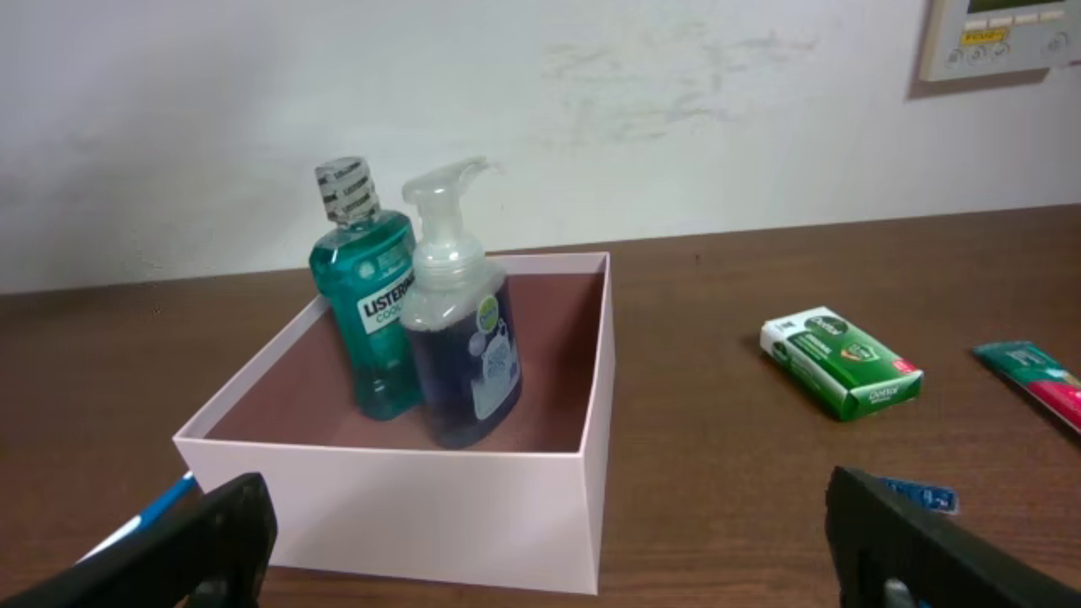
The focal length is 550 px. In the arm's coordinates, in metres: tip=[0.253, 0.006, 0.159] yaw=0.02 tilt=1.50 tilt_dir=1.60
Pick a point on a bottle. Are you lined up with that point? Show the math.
Bottle: at (456, 306)
Where the gripper would land if it went straight down: below the image
Offset right in the image ~ -0.056 m
Offset up in the image ~ 0.214 m
Image right, in the arm's axes = (cos(yaw), sin(yaw)) = (cos(0.02), sin(0.02)) = (1.000, 0.020)
Image up, in the arm's axes = (-sin(yaw), cos(yaw)) = (-0.020, 1.000)
Move = offset right * image right + offset up * image up = -0.056 * (1.000, 0.020) + 0.214 * (-0.020, 1.000) = (-0.060, 0.213) m
New position = tip + move = (0.253, 0.006) + (-0.060, 0.213) = (0.193, 0.219) m
Distance to move = sqrt((-0.060)**2 + 0.213**2) = 0.221 m
Lined up (within 0.02 m)? 0.221 >= 0.02, so no
